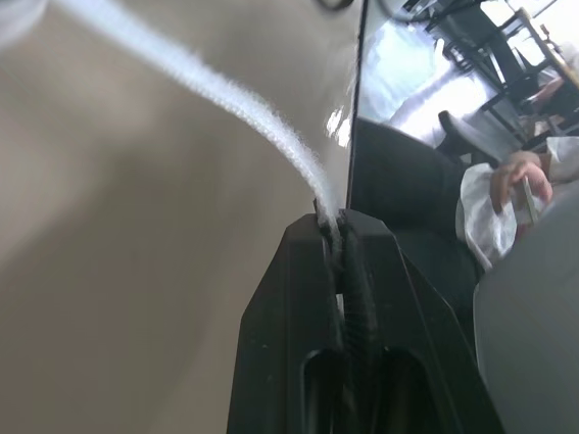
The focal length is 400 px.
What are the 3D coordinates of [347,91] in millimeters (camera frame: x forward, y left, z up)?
(255, -38, 80)

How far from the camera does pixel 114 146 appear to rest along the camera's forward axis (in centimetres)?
13.6

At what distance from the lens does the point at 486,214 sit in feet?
2.969

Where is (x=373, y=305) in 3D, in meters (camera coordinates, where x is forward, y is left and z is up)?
(0.064, -0.013, -0.014)

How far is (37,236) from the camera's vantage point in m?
0.108

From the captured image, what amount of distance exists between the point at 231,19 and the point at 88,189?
0.477 ft

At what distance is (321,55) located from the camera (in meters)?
0.261

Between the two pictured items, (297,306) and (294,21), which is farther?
(294,21)

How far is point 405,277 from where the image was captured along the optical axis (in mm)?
69

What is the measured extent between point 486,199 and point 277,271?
3.166 ft

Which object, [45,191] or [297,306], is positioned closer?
[297,306]

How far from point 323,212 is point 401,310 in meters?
0.031

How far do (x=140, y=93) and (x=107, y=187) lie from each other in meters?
0.047

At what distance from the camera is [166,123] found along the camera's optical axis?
15.4 centimetres

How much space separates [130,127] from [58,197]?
3.9 centimetres

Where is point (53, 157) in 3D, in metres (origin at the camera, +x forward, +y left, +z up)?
(0.121, 0.071, 0.018)

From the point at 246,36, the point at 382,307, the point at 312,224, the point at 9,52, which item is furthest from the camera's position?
the point at 246,36

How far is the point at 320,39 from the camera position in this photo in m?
0.273

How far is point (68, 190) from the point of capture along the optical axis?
0.119 m

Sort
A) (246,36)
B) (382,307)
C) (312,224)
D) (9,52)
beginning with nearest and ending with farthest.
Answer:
(382,307), (312,224), (9,52), (246,36)

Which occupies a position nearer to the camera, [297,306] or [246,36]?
[297,306]

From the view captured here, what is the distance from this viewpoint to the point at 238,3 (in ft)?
0.776

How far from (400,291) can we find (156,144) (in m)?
0.111
